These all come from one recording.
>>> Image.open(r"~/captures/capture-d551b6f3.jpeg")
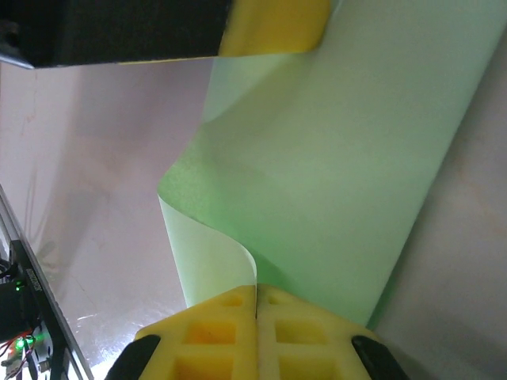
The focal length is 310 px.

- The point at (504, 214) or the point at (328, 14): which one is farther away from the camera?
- I'd go with the point at (328, 14).
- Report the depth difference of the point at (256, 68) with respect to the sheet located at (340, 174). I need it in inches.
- My estimate is 0.9 in.
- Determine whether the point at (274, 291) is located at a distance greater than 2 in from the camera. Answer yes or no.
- yes
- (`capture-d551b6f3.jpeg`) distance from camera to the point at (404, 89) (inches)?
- Estimated at 3.2 in.
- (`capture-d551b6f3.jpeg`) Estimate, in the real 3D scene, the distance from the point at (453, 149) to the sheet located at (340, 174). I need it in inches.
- About 1.2 in apart.
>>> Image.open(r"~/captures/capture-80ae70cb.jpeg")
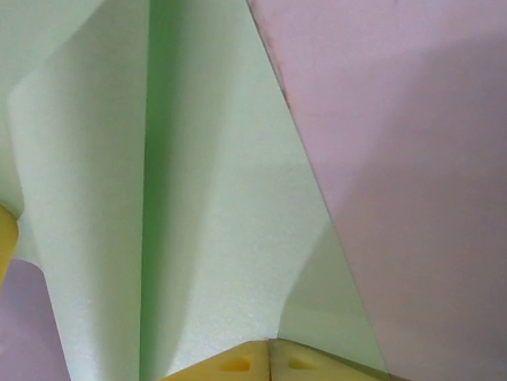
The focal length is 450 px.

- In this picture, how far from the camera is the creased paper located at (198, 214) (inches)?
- 3.4 in.
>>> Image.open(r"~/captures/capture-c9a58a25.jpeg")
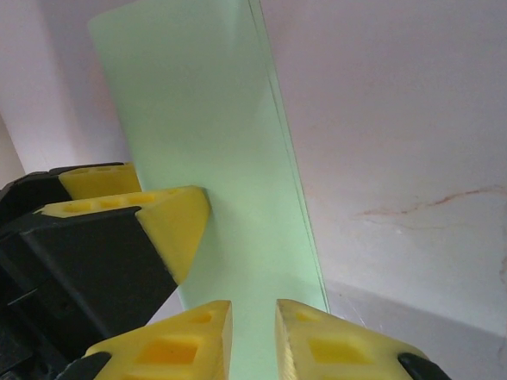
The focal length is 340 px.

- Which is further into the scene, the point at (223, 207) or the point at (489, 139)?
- It would be the point at (223, 207).
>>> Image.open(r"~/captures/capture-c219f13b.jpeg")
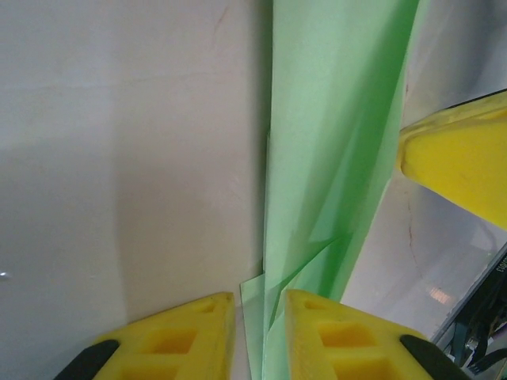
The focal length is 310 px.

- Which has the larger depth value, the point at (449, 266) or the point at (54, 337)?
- My answer is the point at (449, 266).
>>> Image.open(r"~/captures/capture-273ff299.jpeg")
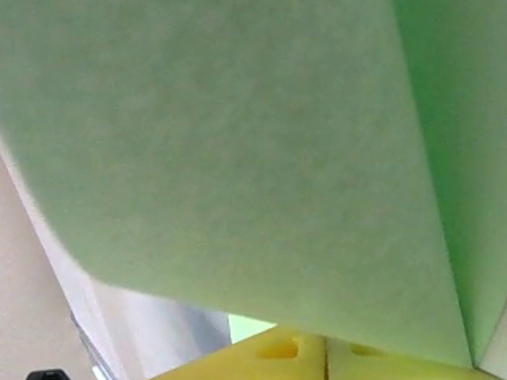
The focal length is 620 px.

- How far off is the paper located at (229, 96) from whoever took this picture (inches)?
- About 2.2 in from the camera.
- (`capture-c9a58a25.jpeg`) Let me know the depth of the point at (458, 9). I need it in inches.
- About 2.8 in from the camera.
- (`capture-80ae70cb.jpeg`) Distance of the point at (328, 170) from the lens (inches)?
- Close to 2.6 in.
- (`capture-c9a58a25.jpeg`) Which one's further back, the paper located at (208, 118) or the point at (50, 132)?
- I think the point at (50, 132).
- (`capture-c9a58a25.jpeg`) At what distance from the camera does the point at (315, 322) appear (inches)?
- I'd estimate 3.0 in.
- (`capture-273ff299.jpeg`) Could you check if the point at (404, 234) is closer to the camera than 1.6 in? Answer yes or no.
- no
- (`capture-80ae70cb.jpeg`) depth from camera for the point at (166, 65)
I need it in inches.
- About 2.9 in from the camera.
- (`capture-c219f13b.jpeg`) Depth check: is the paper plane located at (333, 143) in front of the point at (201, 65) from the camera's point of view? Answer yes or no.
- no
